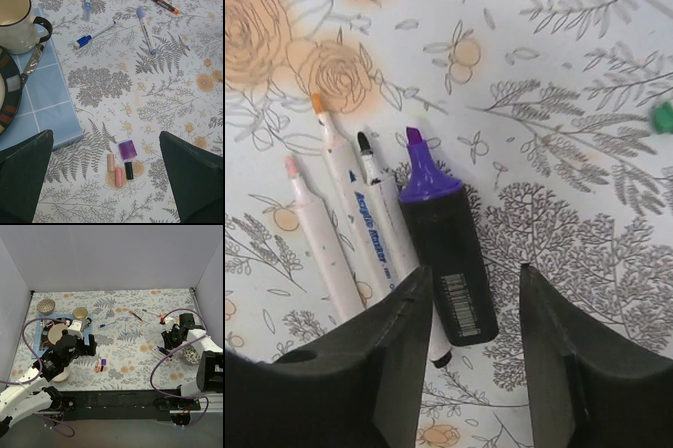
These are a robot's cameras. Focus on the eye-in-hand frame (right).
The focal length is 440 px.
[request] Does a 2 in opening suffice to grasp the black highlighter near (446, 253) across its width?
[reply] Yes
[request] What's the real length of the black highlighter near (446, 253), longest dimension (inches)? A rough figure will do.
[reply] 4 in
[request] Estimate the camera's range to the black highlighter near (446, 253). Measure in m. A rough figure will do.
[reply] 0.18 m
